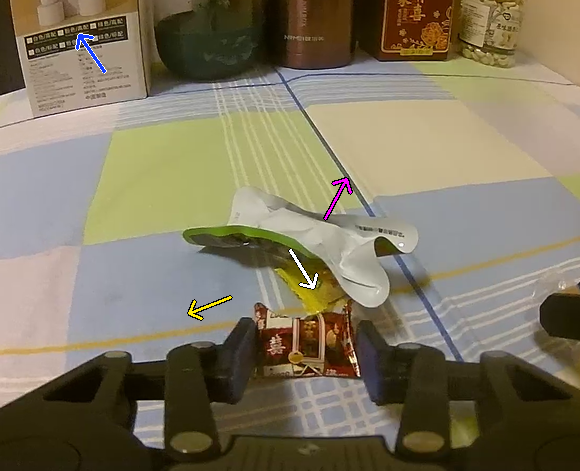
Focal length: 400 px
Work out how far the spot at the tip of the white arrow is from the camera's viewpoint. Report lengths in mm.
187
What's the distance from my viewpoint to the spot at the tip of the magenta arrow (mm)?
268
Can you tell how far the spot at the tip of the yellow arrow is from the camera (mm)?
182
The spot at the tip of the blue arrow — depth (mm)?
307
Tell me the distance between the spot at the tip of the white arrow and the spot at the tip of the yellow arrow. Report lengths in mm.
60
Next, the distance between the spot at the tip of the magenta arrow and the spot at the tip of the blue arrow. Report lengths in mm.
287
